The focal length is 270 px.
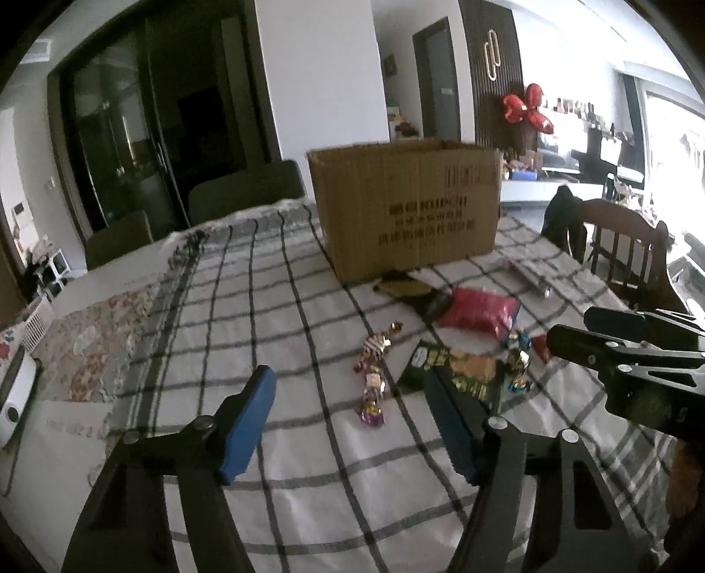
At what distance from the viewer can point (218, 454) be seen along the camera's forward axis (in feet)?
0.20

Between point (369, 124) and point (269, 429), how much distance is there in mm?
1462

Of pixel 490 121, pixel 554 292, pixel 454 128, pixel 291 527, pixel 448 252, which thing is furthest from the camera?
pixel 454 128

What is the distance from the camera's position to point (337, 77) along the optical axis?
3.373 ft

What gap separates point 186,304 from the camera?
0.35 meters

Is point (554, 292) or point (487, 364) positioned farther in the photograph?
point (554, 292)

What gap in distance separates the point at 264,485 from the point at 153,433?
0.13m

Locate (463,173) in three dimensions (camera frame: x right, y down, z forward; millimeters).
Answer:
(131, -144, 265)

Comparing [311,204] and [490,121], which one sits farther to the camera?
[490,121]

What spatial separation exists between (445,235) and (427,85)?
347.3cm

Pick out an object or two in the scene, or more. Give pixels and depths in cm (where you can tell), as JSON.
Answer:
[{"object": "open cardboard box", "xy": [408, 216], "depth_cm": 28.8}, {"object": "checked tablecloth", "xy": [282, 318], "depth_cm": 29.9}, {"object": "green packet", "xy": [458, 366], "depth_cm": 20.4}, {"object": "floral mat", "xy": [93, 348]}, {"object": "white appliance", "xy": [13, 397]}, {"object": "pink bag", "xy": [480, 304], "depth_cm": 24.3}]

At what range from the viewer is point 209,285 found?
0.38m

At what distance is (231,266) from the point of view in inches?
16.69

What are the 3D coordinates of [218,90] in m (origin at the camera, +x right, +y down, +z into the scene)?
(-0.754, -1.212, 1.079)

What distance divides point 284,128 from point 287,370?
1.33 meters

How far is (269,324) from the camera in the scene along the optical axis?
0.961ft

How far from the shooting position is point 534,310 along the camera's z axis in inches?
9.90

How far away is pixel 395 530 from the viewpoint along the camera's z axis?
122 millimetres
